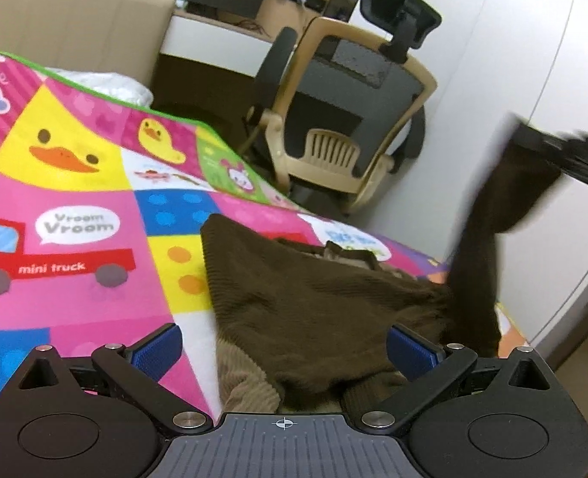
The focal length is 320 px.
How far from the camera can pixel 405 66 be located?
30.97 inches

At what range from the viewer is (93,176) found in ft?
1.15

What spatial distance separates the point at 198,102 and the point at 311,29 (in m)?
0.80

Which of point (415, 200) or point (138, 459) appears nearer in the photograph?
point (138, 459)

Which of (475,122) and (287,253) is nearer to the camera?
(287,253)

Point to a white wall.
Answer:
(539, 74)

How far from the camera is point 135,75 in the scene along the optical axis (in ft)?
2.94

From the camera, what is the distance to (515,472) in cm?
3.6

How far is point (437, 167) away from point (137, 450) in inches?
42.92

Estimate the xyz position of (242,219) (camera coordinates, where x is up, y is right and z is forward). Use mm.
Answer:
(23, -60, 372)

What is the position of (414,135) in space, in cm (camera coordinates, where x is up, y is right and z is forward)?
(35.6, 41.4, 101.8)

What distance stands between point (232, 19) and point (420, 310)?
1513 millimetres

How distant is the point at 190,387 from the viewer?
18.4cm

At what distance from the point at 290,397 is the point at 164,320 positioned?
108mm

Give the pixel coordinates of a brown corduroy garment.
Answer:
(317, 305)

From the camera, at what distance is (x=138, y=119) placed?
555mm

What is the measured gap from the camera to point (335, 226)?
476 millimetres

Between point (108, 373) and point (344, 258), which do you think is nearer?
point (108, 373)

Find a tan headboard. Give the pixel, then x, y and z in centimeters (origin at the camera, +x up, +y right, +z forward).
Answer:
[51,27], at (72.0, -79.4, 66.1)

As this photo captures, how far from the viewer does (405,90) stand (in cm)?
88.4

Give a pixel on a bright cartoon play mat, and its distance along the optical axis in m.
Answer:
[60, 241], 0.233 m
